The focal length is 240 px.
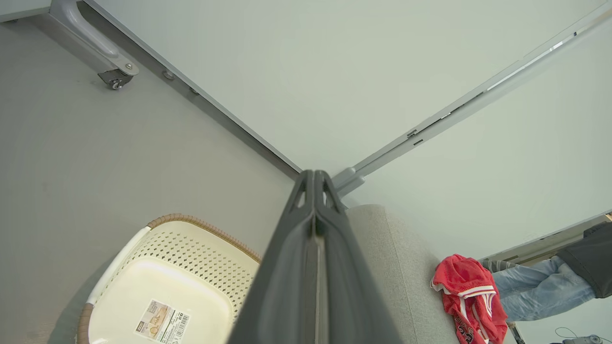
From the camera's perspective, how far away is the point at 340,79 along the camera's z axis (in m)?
0.70

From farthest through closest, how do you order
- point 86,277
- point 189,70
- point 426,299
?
point 189,70 → point 426,299 → point 86,277

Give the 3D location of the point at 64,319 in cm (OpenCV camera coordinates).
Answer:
(-37.2, 22.8, 34.4)

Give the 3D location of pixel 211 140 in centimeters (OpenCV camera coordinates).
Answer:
(-30.3, -10.2, 76.5)

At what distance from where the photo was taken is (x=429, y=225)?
44.18 inches

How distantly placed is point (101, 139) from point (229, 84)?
0.36 m

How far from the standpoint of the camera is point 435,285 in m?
0.53

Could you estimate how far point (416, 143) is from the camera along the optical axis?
32.86 inches

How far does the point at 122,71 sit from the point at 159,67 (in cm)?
18.4

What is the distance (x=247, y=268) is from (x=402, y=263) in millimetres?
344

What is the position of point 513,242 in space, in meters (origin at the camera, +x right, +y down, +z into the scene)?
(1.067, 0.364, 1.190)

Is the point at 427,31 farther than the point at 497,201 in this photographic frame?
No

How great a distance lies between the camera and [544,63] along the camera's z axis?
25.15 inches

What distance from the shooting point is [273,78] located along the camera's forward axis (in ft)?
2.30

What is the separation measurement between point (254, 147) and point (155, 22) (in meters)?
0.48

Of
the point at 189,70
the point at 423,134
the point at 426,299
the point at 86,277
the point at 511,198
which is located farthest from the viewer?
the point at 511,198

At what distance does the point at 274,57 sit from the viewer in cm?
66.3

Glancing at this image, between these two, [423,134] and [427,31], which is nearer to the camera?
[427,31]

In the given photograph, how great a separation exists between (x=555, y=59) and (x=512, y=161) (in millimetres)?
374

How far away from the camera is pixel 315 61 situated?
66.8 cm

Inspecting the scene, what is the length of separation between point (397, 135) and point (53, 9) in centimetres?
96.4

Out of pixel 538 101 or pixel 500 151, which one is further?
pixel 500 151

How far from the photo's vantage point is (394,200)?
3.363 ft
